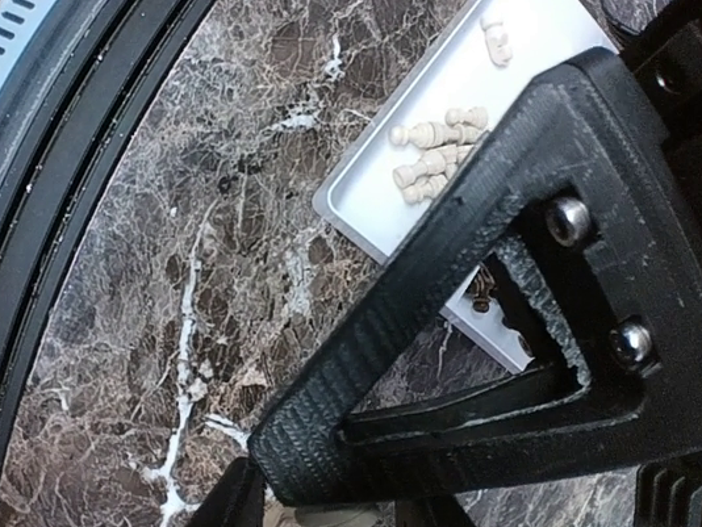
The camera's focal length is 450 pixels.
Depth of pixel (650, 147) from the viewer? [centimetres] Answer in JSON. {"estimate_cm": 5.2}
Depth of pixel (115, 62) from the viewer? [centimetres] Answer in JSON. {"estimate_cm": 21.5}
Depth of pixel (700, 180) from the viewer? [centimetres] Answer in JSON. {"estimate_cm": 4.9}
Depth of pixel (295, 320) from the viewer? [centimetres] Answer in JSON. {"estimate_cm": 26.4}
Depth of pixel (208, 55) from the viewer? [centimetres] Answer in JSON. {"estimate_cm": 23.4}
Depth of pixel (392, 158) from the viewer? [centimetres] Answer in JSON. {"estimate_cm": 27.3}
